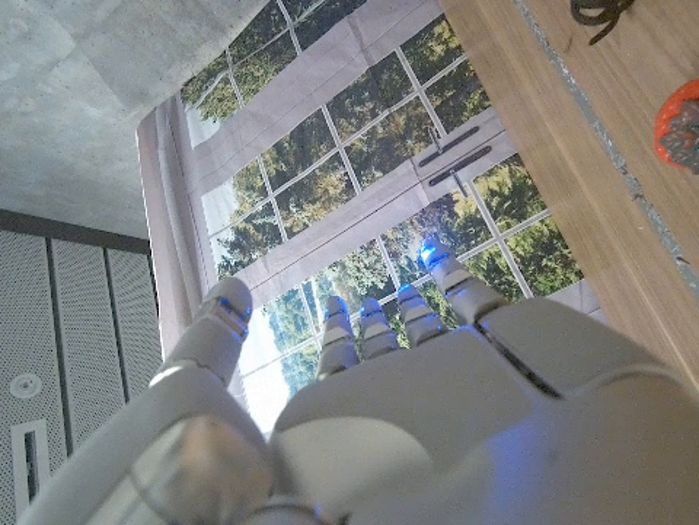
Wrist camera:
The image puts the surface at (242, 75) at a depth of 895 millimeters.
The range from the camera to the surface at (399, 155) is 652 millimeters.
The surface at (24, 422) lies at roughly 1033 millimeters from the camera.
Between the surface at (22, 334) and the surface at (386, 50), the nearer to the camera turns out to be the surface at (386, 50).
